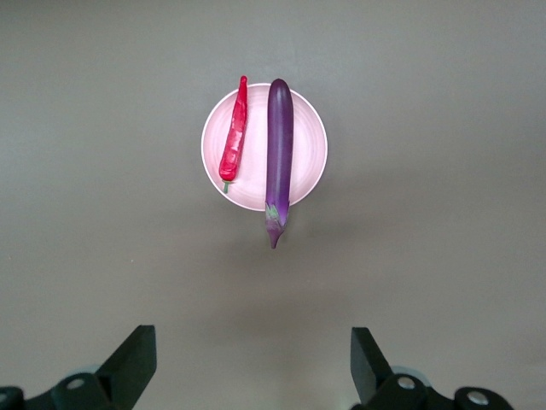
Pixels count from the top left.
Prompt: Give the position of the purple eggplant in the camera frame (x right, y down, z forward), in inches.
Response: 0.2, -5.9, 18.1

Prompt: Tell me the coordinates of the red chili pepper in the camera's frame of reference, where the axes are x right, y down, z forward, in inches.
Response: -2.7, -2.9, 20.3

